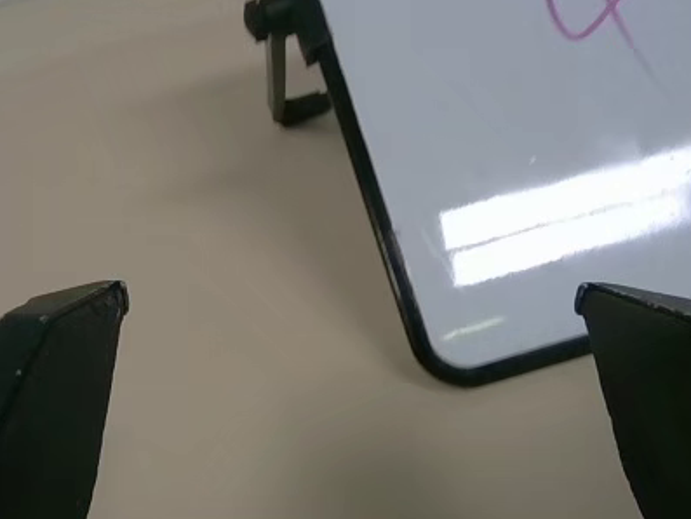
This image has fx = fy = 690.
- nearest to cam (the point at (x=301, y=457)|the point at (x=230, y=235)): the point at (x=301, y=457)
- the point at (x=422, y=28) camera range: 19.1 cm
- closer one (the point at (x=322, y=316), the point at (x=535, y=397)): the point at (x=535, y=397)
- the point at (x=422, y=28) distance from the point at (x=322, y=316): 8.9 cm
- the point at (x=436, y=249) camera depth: 17.8 cm
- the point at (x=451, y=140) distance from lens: 18.5 cm
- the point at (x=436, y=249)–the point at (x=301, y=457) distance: 6.2 cm
